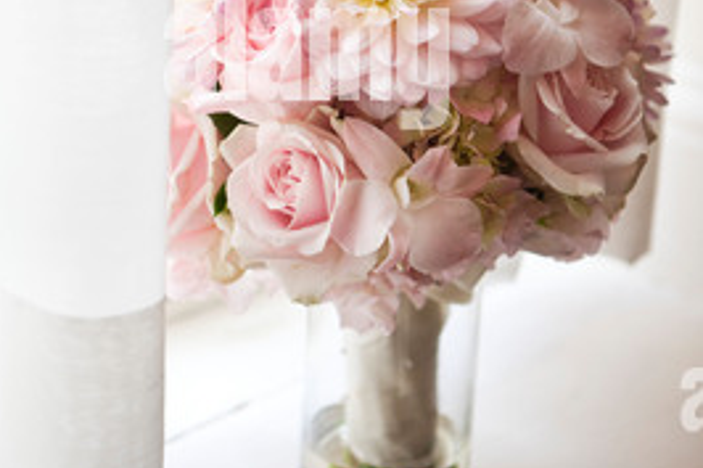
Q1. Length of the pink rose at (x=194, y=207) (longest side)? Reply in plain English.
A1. From one end to the other, the pink rose at (x=194, y=207) is roughly 0.082 m.

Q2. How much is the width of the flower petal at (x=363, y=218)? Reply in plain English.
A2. The physical width of the flower petal at (x=363, y=218) comes out to 0.031 m.

